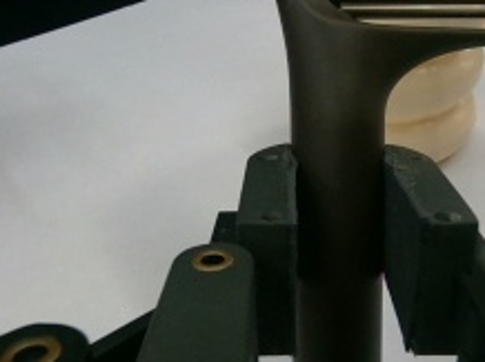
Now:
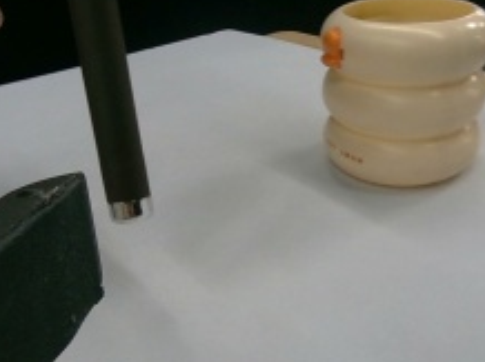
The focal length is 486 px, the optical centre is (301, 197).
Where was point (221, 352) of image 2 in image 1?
out of view
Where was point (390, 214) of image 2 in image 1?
hidden
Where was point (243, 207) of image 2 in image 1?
[214, 200]
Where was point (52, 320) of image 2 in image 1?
on the gripper
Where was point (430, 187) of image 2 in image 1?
hidden
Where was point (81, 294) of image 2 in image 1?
on the gripper
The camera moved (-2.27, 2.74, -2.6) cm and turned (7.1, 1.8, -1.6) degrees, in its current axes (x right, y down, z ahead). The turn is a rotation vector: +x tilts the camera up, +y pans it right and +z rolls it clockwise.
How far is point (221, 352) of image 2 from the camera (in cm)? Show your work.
Same point in image 1: out of view, so can't triangulate
Depth by eye ~ 20.3 cm
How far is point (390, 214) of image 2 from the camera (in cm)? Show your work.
Same point in image 1: hidden, so can't triangulate
Depth by eye ~ 28.1 cm
